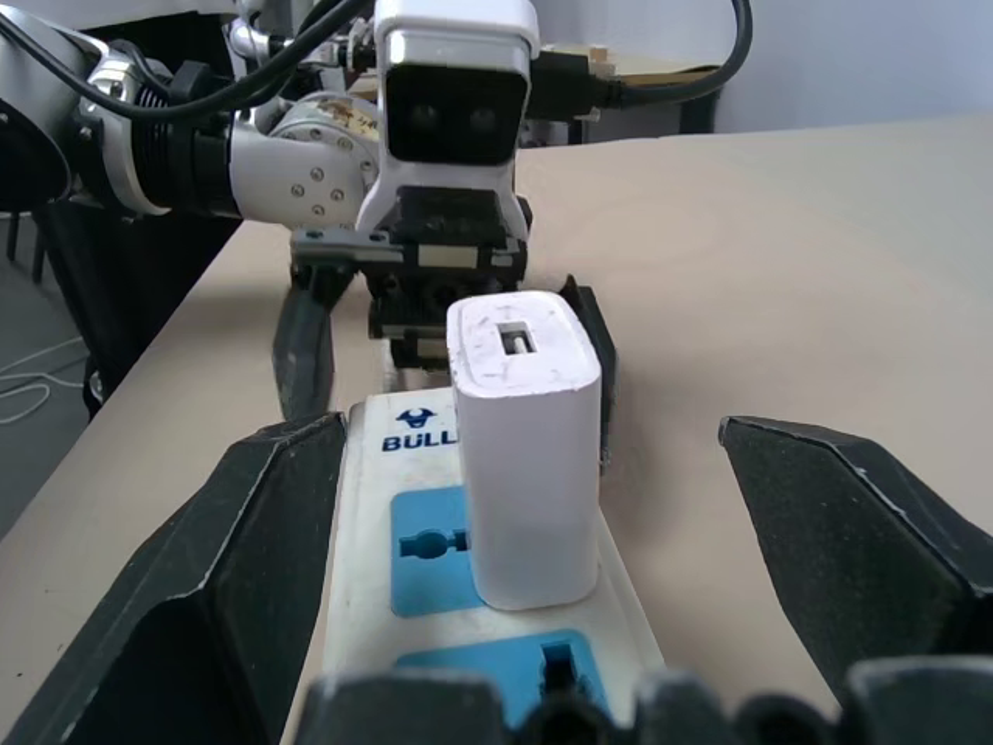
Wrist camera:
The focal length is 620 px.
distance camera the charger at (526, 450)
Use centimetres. 9.0 cm
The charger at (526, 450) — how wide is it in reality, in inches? 0.8 in
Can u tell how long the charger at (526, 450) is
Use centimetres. 6.0 cm
